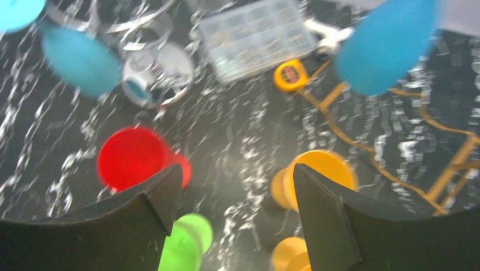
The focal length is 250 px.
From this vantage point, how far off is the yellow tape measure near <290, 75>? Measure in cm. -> Roughly 48.1 centimetres from the viewpoint.
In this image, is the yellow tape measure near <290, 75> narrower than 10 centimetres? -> yes
